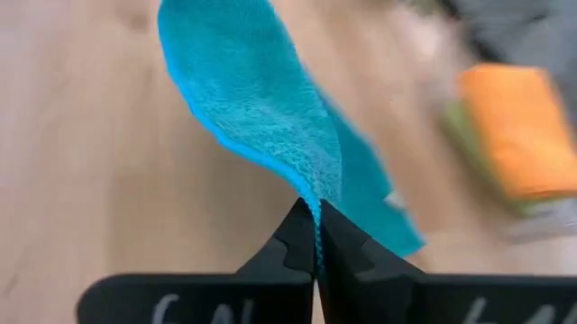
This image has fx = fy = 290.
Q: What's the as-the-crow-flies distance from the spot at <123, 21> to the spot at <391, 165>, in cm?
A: 37.6
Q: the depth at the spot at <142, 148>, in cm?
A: 28.9
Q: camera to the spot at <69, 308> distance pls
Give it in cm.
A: 21.6
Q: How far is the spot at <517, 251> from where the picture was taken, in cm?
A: 30.3
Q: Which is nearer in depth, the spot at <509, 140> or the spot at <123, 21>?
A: spot at <509, 140>
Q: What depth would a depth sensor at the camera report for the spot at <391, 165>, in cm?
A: 33.0
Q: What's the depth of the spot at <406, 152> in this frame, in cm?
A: 34.2
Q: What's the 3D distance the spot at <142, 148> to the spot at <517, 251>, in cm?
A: 40.0
